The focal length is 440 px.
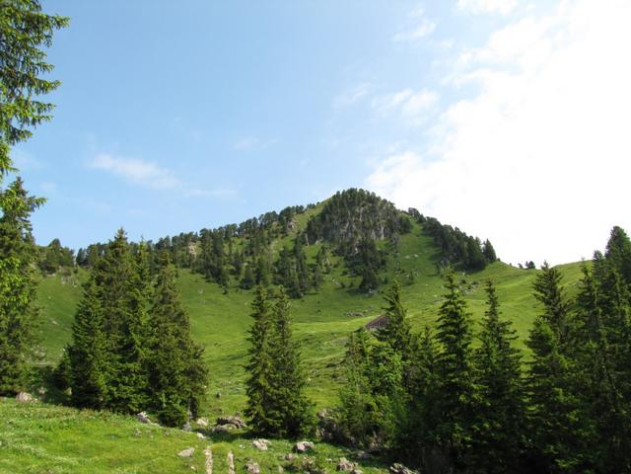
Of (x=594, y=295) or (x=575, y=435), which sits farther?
(x=594, y=295)

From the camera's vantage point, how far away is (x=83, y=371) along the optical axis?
4972cm

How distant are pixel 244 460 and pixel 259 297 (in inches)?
948

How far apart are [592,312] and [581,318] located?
1.17m

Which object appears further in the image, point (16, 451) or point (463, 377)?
point (463, 377)

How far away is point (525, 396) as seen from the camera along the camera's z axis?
39.0m

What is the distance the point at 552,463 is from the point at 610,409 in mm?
6701

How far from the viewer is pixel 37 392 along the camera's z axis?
189 feet

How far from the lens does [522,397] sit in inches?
1535

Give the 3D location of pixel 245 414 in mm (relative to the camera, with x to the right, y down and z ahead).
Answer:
(-8030, 20446, 51031)

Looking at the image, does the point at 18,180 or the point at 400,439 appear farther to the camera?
the point at 18,180

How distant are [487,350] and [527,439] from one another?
7924 millimetres

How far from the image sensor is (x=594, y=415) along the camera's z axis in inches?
1471

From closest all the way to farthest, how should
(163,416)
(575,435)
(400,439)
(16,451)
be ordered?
(16,451) < (575,435) < (400,439) < (163,416)

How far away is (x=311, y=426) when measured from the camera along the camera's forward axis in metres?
50.5

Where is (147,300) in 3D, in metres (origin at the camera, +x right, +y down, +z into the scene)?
(-21.17, 8.01, 55.62)

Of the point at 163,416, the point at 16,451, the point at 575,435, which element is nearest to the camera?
the point at 16,451

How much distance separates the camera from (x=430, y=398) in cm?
4294

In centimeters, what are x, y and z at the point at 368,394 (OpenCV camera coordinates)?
(590, 1758, 4938)

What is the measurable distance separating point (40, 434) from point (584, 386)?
4428cm

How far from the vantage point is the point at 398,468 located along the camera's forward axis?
3750 centimetres

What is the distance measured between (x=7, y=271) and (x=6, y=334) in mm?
42429

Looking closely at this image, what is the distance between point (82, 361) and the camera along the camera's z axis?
5012cm
